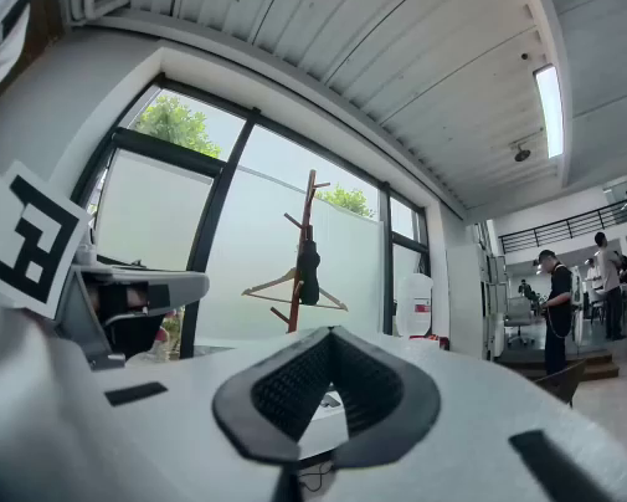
Depth estimate for the spot at x=368, y=82, please. Give it in centimetres. Answer: Approximately 124 cm
Can you estimate how far the spot at x=309, y=250 is from the umbrella at x=306, y=273 (centimetres)? Answer: Approximately 9 cm
Estimate how far from the lens the umbrella at x=306, y=273 is. Give it in centimetres. Answer: Approximately 71 cm
Let me know the depth of the spot at x=463, y=267. Give it in centimetres. Answer: Approximately 187 cm
I want to know how far the spot at x=417, y=228 is from the camera. Give it in centimetres. Answer: Approximately 248 cm
does the spot at x=309, y=250 sit closer to the lens than the spot at x=450, y=203 does
Write 1 for yes and 0 for no. Answer: 1
Is the separation between the spot at x=433, y=148 and the camera under 400 cm? Write 1 for yes and 0 for no. Answer: 1
Please tell me the depth of the spot at x=415, y=216 as seen from the camera. Give it in centimetres. Answer: Approximately 252 cm
